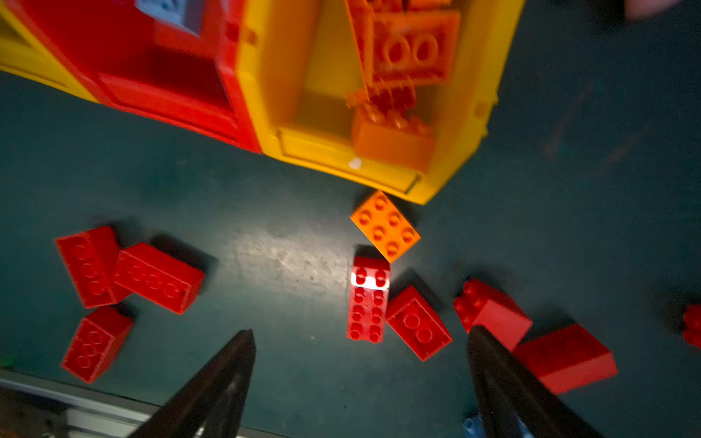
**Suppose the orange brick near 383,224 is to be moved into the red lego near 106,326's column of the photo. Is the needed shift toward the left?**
yes

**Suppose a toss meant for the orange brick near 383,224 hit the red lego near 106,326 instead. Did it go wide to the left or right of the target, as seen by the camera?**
left

